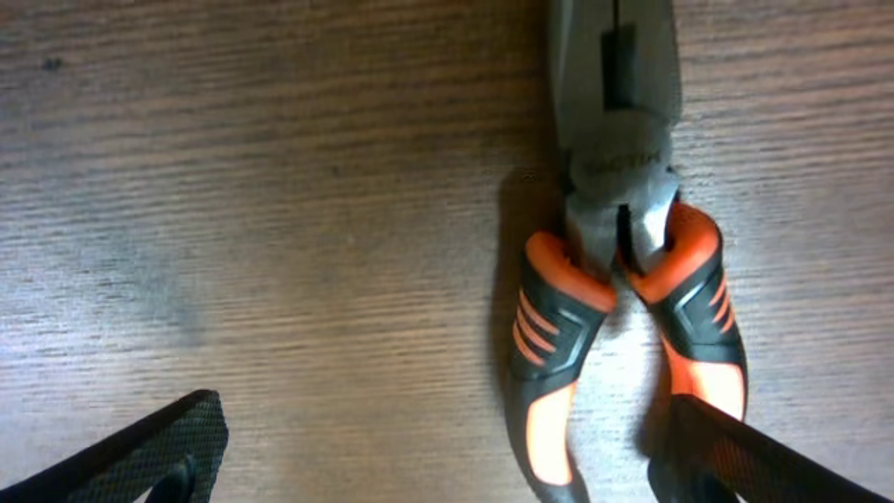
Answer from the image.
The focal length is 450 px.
[request] In the gripper's frame of reference, is the handle at pixel (566,302) up or down from the jaws' axis, and how much (mm)? Tell me briefly.
[reply] A correction of 28 millimetres up.
[request] The gripper needs to line up with the handle at pixel (566,302); what side-to-side move does that take (mm)? Tell me briefly.
[reply] From here, 23 millimetres to the right.
[request] Could you work out how far sideways the hand needs to shift to line up with the pliers (mm)? Tell me briefly.
[reply] Should be 33 millimetres to the right.
[request] What's the camera's distance to the handle at pixel (566,302) (mm)? Tell me briefly.
[reply] 83 millimetres.
